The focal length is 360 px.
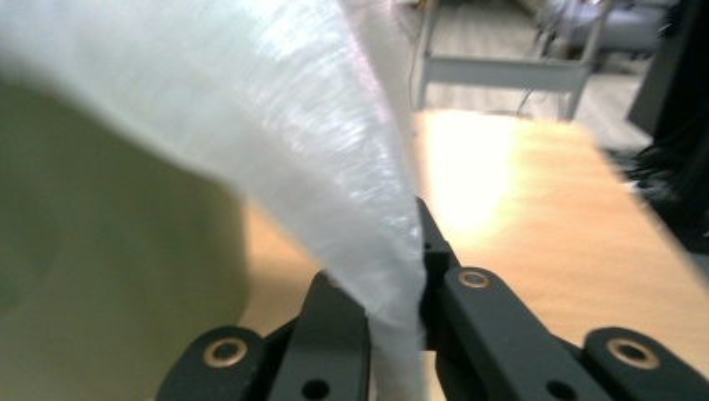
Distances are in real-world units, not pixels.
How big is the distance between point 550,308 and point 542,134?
1.028ft

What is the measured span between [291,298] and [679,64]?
163.6 centimetres

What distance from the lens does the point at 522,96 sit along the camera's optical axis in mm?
2396

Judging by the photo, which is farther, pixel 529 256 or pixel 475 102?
pixel 475 102

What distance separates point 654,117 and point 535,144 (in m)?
1.492

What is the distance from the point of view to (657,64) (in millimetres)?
1577

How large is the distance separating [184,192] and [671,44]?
1.983m

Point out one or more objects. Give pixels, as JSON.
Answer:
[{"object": "bucket wall", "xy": [107, 251]}, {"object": "bag", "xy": [335, 167]}]

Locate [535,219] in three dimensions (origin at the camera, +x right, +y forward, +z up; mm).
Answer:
(167, 333, -18)

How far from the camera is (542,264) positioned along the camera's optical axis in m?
0.284

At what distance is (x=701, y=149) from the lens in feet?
3.773

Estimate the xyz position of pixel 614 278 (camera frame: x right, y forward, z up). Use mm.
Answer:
(197, 272, -59)

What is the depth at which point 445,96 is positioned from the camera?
2421mm

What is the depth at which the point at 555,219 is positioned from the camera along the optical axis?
13.12 inches

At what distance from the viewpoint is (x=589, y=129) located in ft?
6.556

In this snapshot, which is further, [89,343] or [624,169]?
[624,169]

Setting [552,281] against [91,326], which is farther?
[552,281]

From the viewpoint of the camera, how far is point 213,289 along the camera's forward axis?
21.1 centimetres
